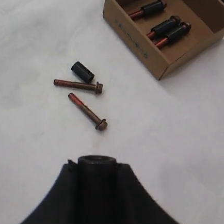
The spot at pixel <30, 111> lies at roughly 35.5 centimeters from the camera.
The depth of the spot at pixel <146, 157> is 35.8 centimeters.
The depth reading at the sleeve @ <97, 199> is 10.2 centimeters.
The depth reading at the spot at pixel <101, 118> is 36.7 centimeters.
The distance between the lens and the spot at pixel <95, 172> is 10.3 centimeters.
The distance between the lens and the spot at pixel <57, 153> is 34.2 centimeters.
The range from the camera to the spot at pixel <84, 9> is 42.2 centimeters.
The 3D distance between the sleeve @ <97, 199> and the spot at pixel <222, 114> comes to 34.2 centimeters.
